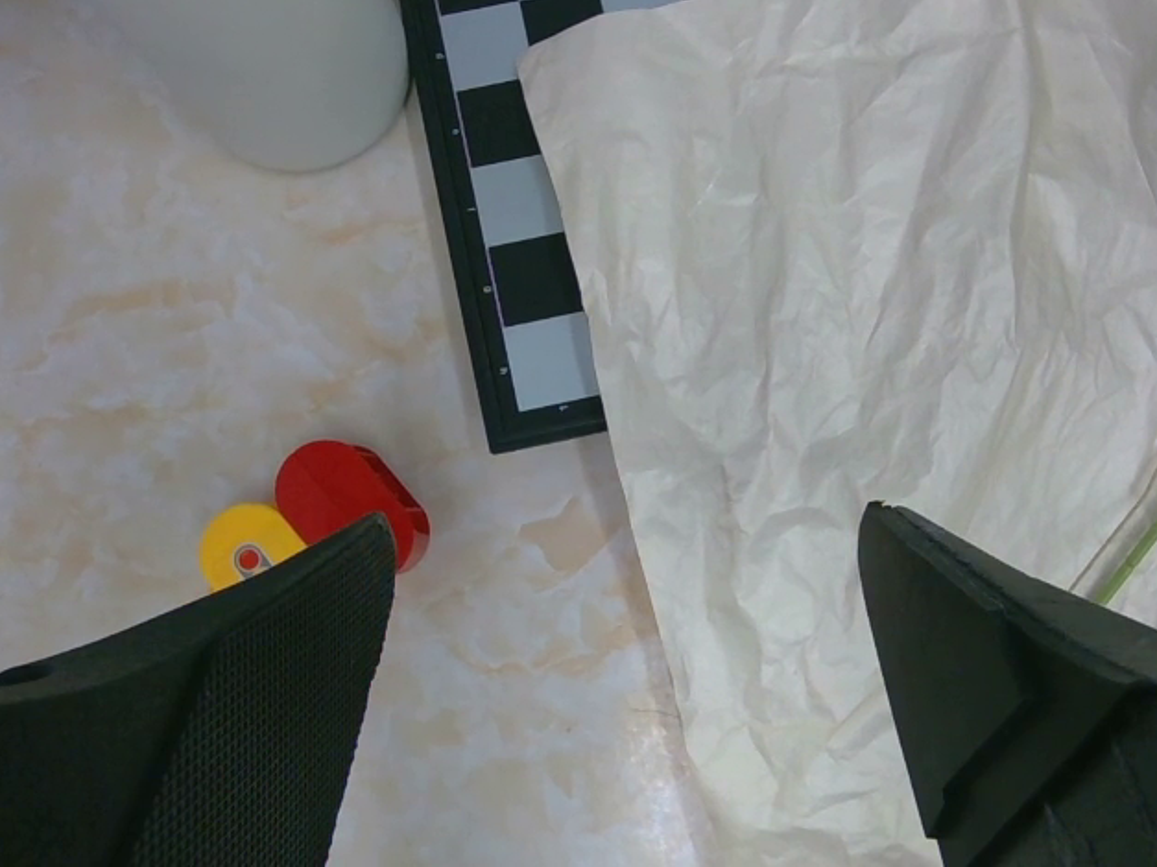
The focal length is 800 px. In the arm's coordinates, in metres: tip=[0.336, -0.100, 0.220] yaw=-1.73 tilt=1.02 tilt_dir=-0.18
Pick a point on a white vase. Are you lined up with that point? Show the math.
White vase: pixel (274, 54)
Where the gripper would land, going straight down: (619, 538)
Gap right in the image ≈ -0.124 m
Gap up in the image ≈ 0.165 m
Image right, in the arm's axes = (cos(yaw), sin(yaw)) = (cos(-1.73), sin(-1.73)) = (-0.159, -0.987)
Image up, in the arm's axes = (-sin(yaw), cos(yaw)) = (0.987, -0.159)
Move = gap right * image right + gap up * image up = -0.124 * (-0.159, -0.987) + 0.165 * (0.987, -0.159) = (0.183, 0.096) m
New position = tip + move = (0.336, -0.100) + (0.183, 0.096) = (0.519, -0.004) m
Length of the move = sqrt(0.183^2 + 0.096^2) = 0.207 m
Lined up (within 0.02 m)? 0.207 >= 0.02, so no
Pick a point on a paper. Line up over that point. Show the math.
Paper: pixel (930, 192)
Where the gripper would land, going straight down: (619, 538)
Gap right in the image ≈ 0.124 m
Gap up in the image ≈ 0.138 m
Image right, in the arm's axes = (cos(yaw), sin(yaw)) = (cos(-1.73), sin(-1.73)) = (-0.159, -0.987)
Image up, in the arm's axes = (-sin(yaw), cos(yaw)) = (0.987, -0.159)
Move = gap right * image right + gap up * image up = 0.124 * (-0.159, -0.987) + 0.138 * (0.987, -0.159) = (0.116, -0.144) m
New position = tip + move = (0.336, -0.100) + (0.116, -0.144) = (0.452, -0.244) m
Length of the move = sqrt(0.116^2 + (-0.144)^2) = 0.185 m
Lined up before the move (within 0.02 m)? 0.185 >= 0.02, so no
